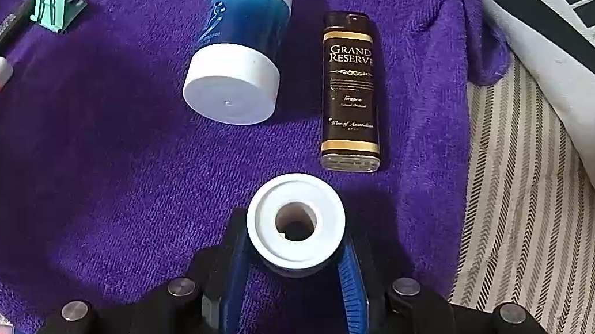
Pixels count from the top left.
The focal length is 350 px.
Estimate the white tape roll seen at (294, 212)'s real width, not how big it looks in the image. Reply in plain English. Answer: The real width of the white tape roll seen at (294, 212) is roughly 1.1 inches.
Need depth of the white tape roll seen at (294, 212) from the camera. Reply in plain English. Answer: The distance between the lens and the white tape roll seen at (294, 212) is 4.2 inches.
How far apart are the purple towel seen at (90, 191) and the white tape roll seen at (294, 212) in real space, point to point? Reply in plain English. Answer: The purple towel seen at (90, 191) and the white tape roll seen at (294, 212) sit about 3.6 inches from each other.
